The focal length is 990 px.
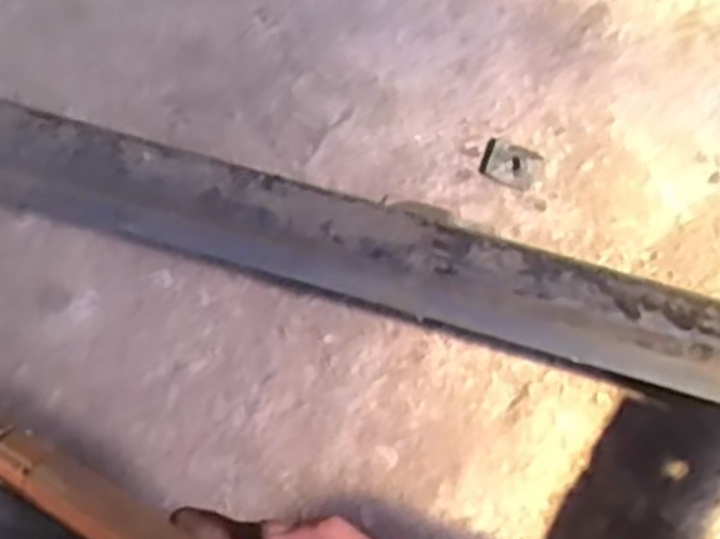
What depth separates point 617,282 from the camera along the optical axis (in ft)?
1.904

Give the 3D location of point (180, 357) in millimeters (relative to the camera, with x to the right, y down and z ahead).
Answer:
(-121, 59, 676)

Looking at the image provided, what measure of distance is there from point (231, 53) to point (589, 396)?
35.5cm

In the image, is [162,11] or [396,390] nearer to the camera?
[396,390]

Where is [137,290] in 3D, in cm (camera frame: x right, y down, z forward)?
(-15.0, 1.4, 67.6)

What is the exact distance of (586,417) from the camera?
0.653 m

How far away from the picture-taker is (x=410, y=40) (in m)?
0.731

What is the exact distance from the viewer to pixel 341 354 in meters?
0.670

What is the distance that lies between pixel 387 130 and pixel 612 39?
0.608 ft

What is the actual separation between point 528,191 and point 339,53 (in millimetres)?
175

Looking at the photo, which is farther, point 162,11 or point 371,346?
point 162,11

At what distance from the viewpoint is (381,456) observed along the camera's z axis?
655mm

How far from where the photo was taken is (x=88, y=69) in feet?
2.380

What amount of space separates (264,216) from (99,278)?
168 millimetres

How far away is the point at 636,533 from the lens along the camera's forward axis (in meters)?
0.629

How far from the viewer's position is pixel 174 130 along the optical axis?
70.3cm

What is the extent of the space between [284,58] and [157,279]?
0.191 m

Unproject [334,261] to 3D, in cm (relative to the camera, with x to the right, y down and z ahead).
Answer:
(-1.5, -0.5, 58.4)

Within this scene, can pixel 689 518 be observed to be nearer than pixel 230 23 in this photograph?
Yes

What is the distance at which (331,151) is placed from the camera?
698 millimetres

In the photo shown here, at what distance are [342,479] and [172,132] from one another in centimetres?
26.9
